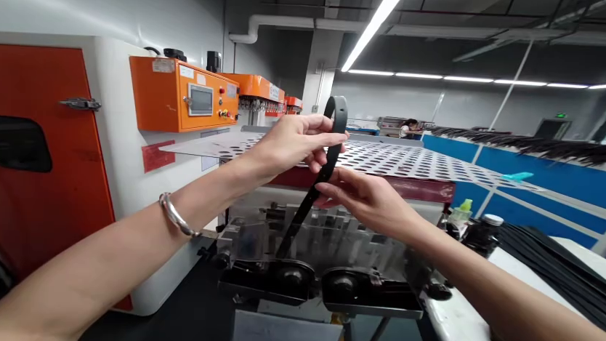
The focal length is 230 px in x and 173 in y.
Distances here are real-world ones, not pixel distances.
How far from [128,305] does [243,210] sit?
1.40 m

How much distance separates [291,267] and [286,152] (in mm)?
282

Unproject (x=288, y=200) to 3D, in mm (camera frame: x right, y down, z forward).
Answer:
(-24, 62, 373)

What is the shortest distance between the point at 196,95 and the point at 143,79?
17.5 centimetres

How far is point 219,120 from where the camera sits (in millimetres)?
1109

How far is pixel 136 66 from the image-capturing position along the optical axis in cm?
70.1

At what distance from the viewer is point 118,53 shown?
26.50 inches

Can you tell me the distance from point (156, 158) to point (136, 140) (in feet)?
0.49

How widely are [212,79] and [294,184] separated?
889mm

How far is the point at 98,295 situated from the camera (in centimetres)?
16.3

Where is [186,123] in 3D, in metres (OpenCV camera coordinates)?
(-0.426, -0.229, 0.812)

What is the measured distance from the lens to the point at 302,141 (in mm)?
219

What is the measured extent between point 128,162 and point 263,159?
34.54 inches

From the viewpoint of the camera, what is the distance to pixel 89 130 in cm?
73.8

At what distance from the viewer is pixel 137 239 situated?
17.1 centimetres

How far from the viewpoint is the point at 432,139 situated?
397.3 centimetres

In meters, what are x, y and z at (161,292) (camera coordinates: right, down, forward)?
(-0.722, 0.825, 1.141)

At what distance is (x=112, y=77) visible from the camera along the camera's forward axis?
690mm
